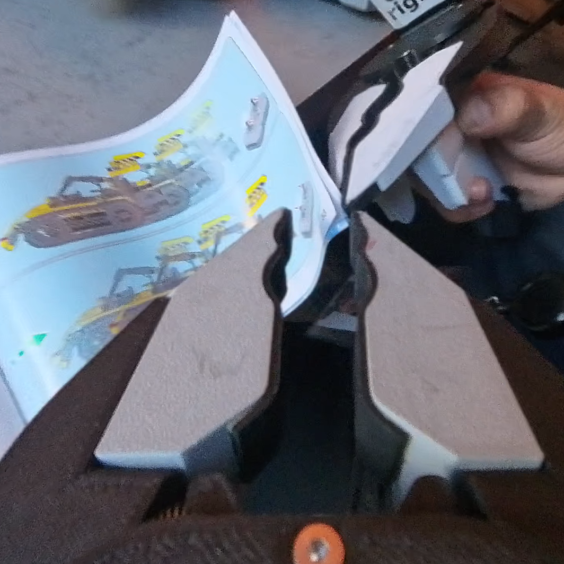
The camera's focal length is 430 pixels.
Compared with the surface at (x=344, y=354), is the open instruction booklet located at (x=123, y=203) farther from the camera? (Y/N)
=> N
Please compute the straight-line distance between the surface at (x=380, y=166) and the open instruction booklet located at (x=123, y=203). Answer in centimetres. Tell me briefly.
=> Straight-line distance, the surface at (x=380, y=166) to the open instruction booklet located at (x=123, y=203): 12.7 cm.
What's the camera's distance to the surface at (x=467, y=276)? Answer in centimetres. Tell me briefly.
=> Along the camera's viewing axis, the surface at (x=467, y=276) is 23.3 cm out.
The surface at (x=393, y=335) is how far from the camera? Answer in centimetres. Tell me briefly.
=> The range from the camera to the surface at (x=393, y=335) is 8.4 cm.
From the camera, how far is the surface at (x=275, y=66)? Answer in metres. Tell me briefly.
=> Looking through the camera, the surface at (x=275, y=66) is about 0.271 m away.
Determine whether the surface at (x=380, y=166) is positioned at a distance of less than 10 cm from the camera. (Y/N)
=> N
